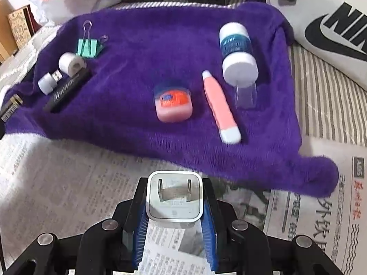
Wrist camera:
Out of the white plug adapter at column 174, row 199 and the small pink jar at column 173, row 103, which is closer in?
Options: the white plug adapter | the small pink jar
the white plug adapter
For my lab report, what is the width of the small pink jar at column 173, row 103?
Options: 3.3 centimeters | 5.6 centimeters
3.3 centimeters
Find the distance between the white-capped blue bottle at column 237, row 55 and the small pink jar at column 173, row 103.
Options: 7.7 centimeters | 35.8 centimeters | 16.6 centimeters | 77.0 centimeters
7.7 centimeters
